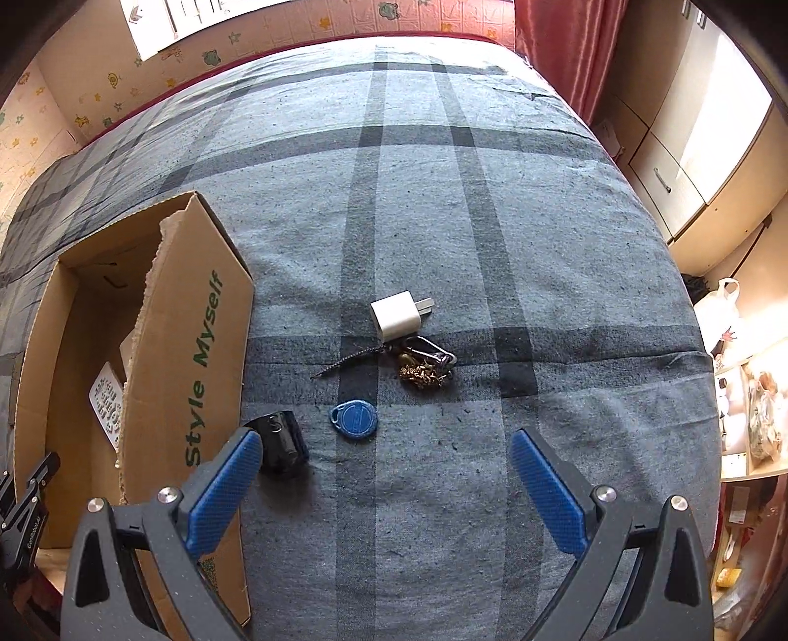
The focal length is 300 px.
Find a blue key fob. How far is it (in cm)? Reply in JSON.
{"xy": [355, 418], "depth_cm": 19.9}
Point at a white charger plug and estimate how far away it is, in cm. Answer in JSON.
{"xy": [398, 316], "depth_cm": 20.8}
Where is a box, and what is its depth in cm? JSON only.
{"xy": [197, 345], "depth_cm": 15.8}
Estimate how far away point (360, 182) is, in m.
0.286
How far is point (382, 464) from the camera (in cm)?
18.9
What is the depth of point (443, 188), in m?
0.277
